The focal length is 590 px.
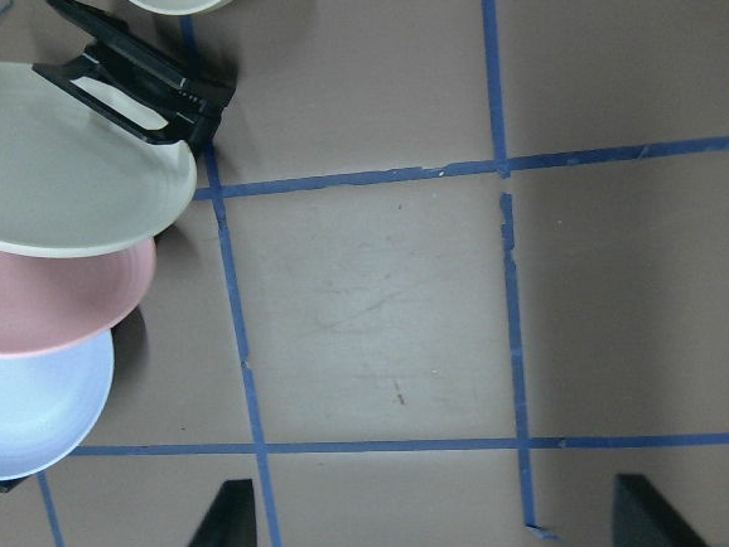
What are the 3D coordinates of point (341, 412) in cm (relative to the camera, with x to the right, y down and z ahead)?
(-2.1, 12.7, 53.8)

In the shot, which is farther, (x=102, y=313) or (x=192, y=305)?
(x=192, y=305)

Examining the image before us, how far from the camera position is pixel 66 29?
0.49m

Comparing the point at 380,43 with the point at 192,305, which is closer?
the point at 380,43

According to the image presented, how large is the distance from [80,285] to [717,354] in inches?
19.82

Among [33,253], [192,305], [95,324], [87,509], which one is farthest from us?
[87,509]

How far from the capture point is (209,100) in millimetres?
464

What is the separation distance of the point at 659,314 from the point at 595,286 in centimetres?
5.5

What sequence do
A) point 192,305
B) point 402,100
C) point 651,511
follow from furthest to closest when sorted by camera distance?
point 192,305 > point 402,100 > point 651,511

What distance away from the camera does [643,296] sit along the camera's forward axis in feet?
1.52

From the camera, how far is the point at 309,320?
1.712 ft

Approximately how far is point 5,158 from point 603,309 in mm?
458

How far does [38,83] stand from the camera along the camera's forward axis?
0.47 m

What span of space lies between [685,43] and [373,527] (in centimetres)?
48.5

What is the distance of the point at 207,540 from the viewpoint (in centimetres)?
11.5

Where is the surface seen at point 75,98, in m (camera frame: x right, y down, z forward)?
(-0.230, -0.139, 0.479)

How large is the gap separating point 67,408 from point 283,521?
226 millimetres

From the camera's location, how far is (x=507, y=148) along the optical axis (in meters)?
0.45

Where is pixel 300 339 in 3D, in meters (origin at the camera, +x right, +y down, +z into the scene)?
(-0.057, 0.059, 0.528)

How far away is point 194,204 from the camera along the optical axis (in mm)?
512

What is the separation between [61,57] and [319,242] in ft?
0.86

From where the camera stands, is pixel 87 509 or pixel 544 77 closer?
pixel 544 77

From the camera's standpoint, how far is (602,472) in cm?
50.5
